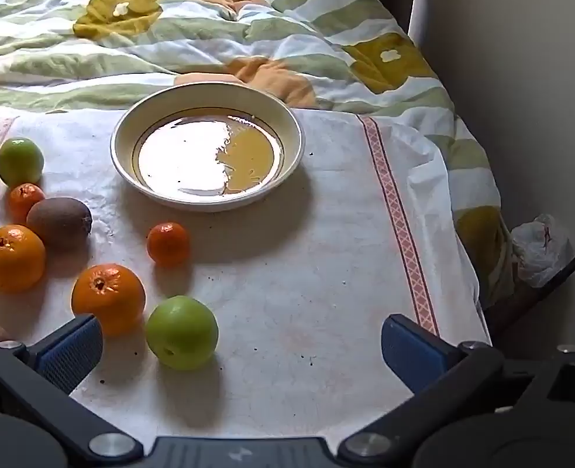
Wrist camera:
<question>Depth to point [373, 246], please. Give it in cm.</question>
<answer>40.8 centimeters</answer>
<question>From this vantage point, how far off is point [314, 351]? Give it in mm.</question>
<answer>337 millimeters</answer>
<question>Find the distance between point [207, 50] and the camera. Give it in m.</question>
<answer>0.894 meters</answer>
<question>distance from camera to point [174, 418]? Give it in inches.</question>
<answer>11.4 inches</answer>
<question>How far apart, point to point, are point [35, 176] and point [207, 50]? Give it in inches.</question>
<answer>24.1 inches</answer>
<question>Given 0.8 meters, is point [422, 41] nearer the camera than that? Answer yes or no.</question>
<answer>no</answer>
